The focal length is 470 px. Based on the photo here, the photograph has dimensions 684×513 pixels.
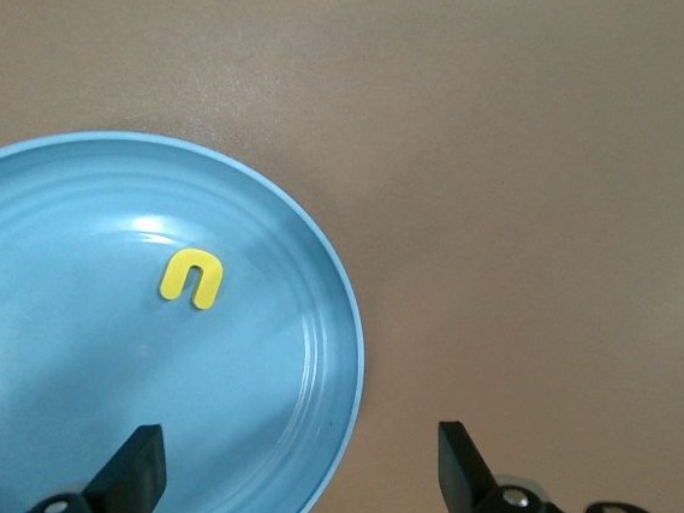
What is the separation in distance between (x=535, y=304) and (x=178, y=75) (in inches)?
9.01

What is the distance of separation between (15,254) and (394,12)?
200 mm

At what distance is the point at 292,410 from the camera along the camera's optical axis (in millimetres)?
219

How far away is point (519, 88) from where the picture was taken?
0.851 feet

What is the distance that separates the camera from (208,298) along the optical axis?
0.198 m

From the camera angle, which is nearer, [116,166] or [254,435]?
[116,166]

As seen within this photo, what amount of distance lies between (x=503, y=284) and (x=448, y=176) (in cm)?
7.2

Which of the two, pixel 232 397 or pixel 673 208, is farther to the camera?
pixel 673 208

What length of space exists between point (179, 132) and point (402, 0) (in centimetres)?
12.7

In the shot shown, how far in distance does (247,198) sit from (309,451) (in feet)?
0.395

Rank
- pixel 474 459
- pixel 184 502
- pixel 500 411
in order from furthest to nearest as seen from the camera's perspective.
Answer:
pixel 500 411, pixel 184 502, pixel 474 459

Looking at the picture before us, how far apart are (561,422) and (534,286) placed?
3.71 inches

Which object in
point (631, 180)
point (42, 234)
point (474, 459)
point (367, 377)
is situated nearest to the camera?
point (474, 459)

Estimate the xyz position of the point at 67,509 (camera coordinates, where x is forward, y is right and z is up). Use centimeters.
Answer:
(10.0, -6.1, -5.6)

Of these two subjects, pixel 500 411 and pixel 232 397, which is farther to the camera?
pixel 500 411

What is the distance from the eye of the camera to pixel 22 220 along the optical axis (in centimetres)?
17.4

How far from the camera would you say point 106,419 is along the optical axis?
19.3 cm

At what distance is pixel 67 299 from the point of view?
7.26 inches

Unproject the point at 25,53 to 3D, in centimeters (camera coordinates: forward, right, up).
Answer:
(17.5, -12.1, 7.8)

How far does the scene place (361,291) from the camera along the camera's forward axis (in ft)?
0.775

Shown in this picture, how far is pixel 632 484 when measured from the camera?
1.074ft

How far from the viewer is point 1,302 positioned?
0.577 feet

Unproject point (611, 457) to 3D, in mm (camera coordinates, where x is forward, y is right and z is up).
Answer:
(317, 184, -137)
